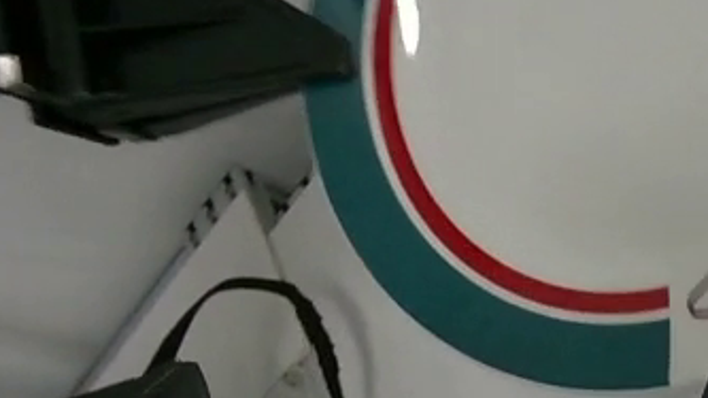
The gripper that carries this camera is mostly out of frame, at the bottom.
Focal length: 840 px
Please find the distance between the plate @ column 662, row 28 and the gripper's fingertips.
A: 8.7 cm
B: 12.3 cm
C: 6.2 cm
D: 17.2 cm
B
